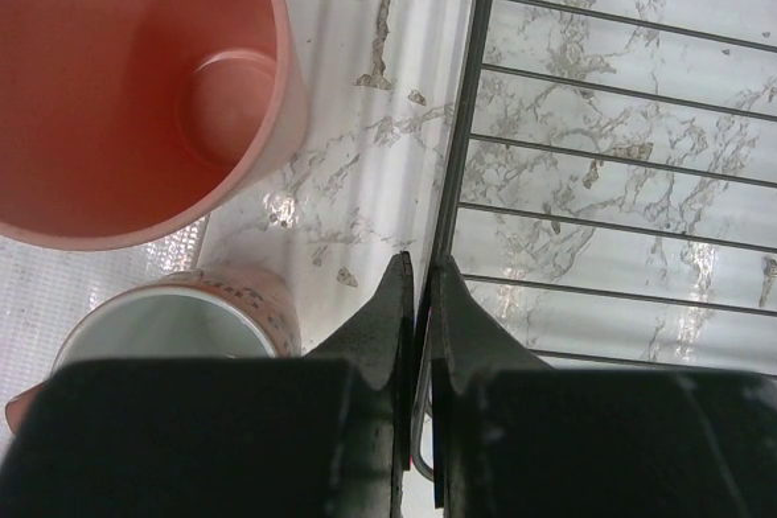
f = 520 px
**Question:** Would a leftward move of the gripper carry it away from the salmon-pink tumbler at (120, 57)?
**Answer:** no

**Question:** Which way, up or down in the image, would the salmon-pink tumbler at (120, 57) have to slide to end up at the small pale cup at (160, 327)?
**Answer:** down

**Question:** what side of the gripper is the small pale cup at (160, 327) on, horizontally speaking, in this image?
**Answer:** left

